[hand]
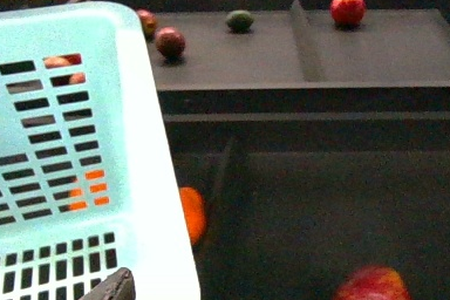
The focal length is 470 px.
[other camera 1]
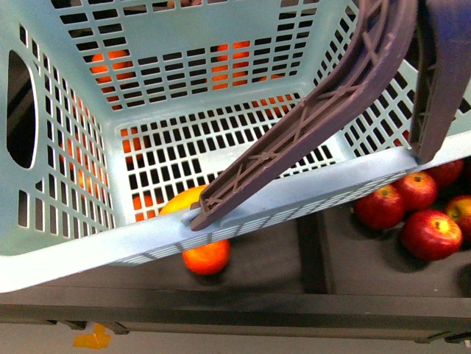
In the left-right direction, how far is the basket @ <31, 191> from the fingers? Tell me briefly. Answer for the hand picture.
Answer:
Looks like 0.227 m to the left.
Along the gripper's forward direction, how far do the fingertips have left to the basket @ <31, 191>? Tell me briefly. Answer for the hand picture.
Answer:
0.260 m along the approach axis.
